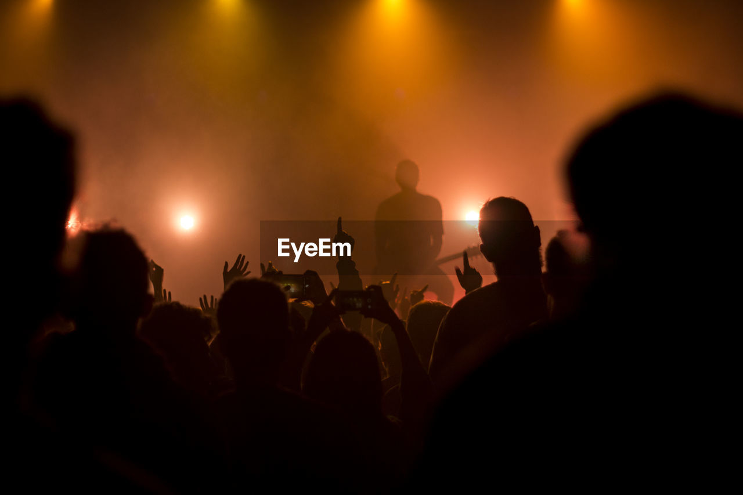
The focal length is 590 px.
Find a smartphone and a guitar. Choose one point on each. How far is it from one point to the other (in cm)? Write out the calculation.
Smartphone: pixel (289, 284), depth ≈ 186.8 cm
Guitar: pixel (459, 255), depth ≈ 434.8 cm
Gap in the image plane ≈ 90.3 cm
Depth gap = 434.8 - 186.8 = 248.0 cm
Total distance = √(gap in the image plane² + depth gap²) = √(90.3² + 248.0²) = 263.9 cm
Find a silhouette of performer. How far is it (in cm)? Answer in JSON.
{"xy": [411, 234], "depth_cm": 399.1}
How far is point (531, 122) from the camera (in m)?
5.157
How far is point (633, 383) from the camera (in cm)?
87.2
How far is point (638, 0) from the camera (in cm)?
460.6
